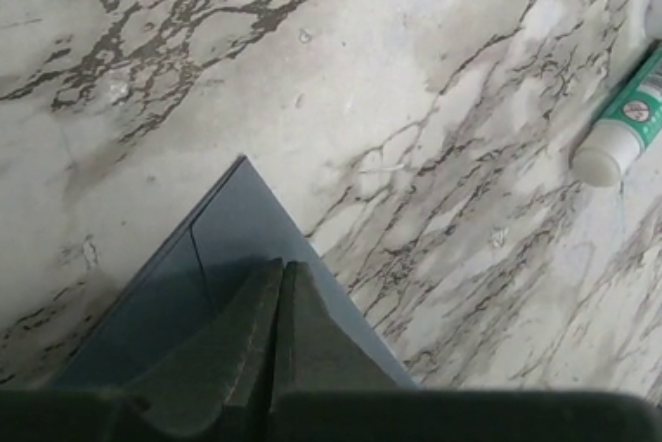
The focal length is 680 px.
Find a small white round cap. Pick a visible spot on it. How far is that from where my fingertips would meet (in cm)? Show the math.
Where the fingertips would meet: at (281, 276), depth ≈ 14.9 cm
Small white round cap: at (609, 151), depth ≈ 23.4 cm
Forward = object depth - fingertip depth = 23.4 - 14.9 = 8.5 cm
Right of the fingertips ≈ 10.9 cm
Down from the fingertips ≈ -3.2 cm
Distance = √(forward² + right² + down²) = √(8.5² + 10.9² + (-3.2)²) = 14.2 cm
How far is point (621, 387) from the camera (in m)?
0.41
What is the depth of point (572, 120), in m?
0.24
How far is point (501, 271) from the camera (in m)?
0.24
